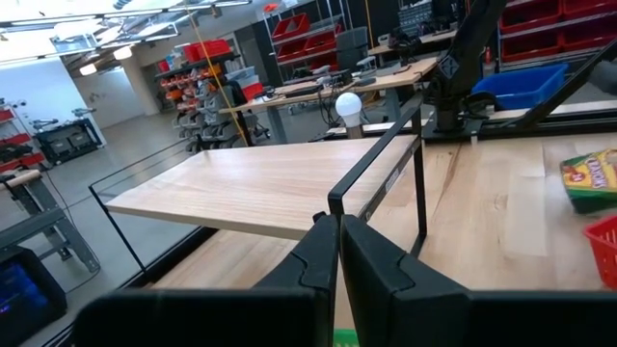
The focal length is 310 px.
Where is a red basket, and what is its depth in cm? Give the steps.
Pixel: (294, 25)
Edges: (273, 33), (309, 21)
Apparent size = √((309 - 273)² + (33 - 21)²) = 38 px
Physical size ≈ 56.0 cm
Depth = focal length × physical size / apparent size = 310 × 56.0 / 38 = 456.8 cm
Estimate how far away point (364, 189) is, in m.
0.271
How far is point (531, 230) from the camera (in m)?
0.375
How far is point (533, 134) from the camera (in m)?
0.596
